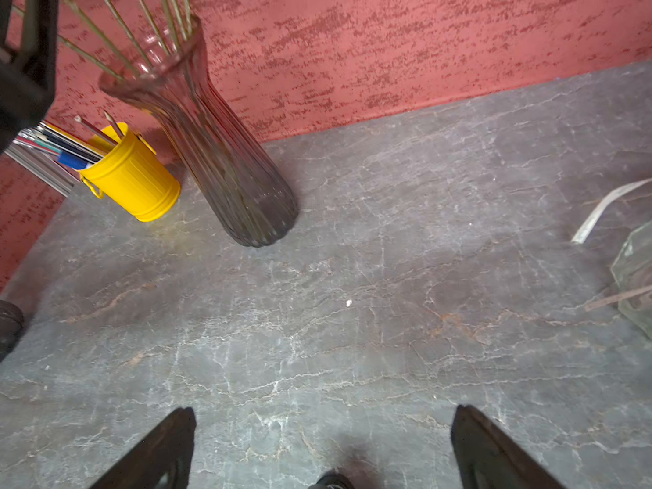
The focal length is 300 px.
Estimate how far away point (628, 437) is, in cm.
19.9
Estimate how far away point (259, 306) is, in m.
0.347
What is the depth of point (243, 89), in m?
0.466
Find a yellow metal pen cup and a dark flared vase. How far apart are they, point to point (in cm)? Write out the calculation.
Yellow metal pen cup: at (130, 176), depth ~ 44.0 cm
Dark flared vase: at (244, 187), depth ~ 31.8 cm
Gap across the image ~ 20.5 cm
Depth gap = 44.0 - 31.8 = 12.2 cm
Total distance = sqrt(gap across the image**2 + depth gap**2) = sqrt(20.5**2 + 12.2**2) = 23.9 cm
